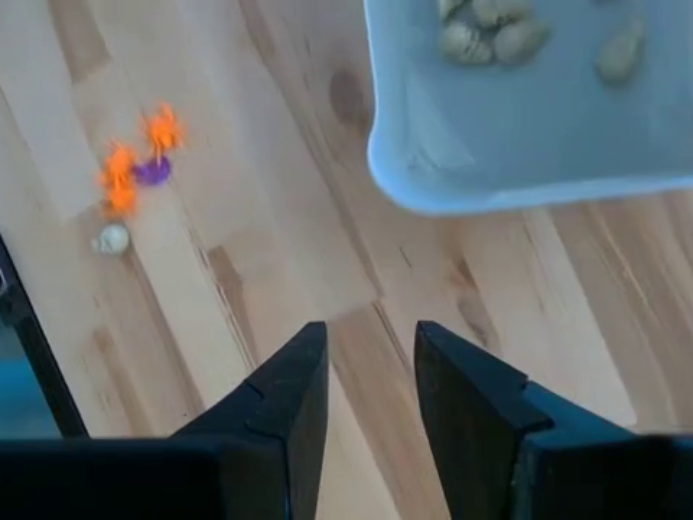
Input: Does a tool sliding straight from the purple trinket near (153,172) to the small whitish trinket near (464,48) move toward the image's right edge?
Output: yes
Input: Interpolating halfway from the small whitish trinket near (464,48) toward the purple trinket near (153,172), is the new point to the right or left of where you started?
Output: left
